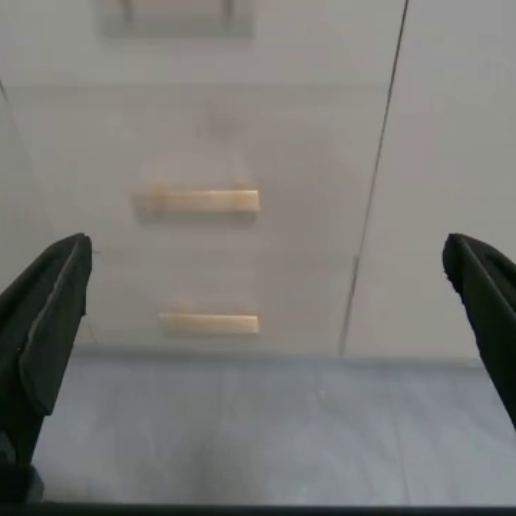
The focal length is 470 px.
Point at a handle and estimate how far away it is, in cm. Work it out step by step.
Position in the image: (178, 323)
Opposite edges: (161, 323), (258, 323)
Span in pixels = 258 − 161 = 97 px
Physical span ≈ 13.9 cm
Distance from the camera = focal length × physical span / span in pixels = 470 × 13.9 / 97 = 67.4 cm
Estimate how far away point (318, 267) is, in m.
0.576
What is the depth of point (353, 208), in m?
0.516
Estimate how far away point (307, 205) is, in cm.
51.7
